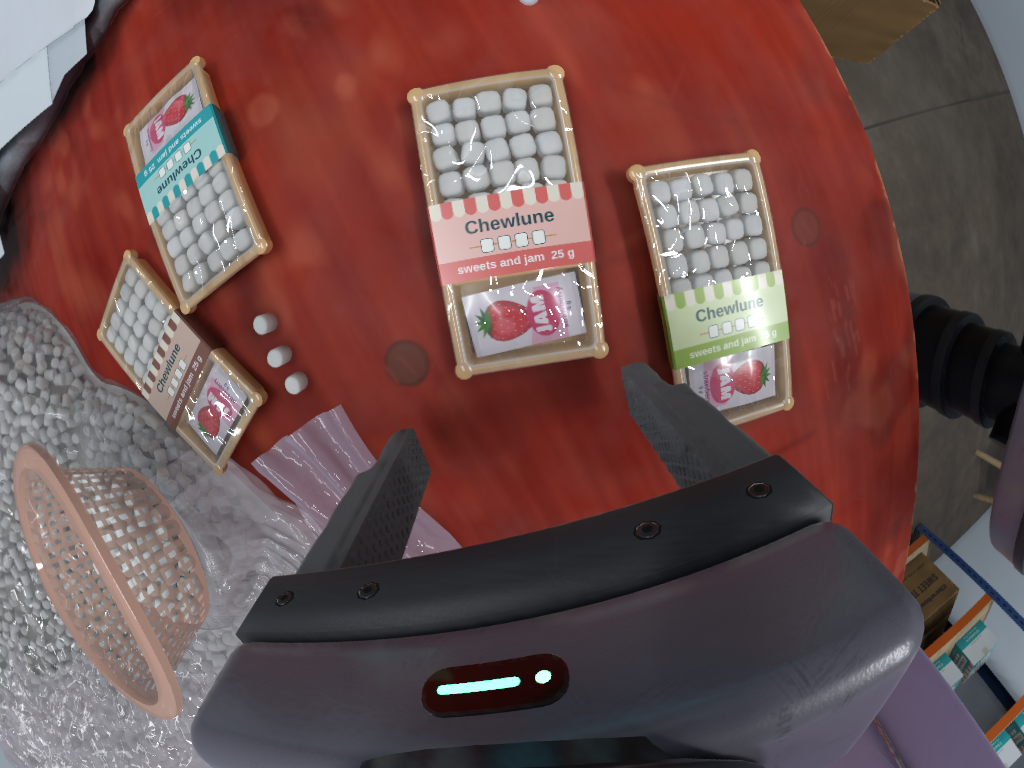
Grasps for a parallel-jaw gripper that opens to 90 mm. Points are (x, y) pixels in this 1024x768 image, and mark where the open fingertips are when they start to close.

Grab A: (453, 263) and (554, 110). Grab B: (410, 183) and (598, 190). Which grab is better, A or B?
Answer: B

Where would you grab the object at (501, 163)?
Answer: [[413, 237], [605, 206]]

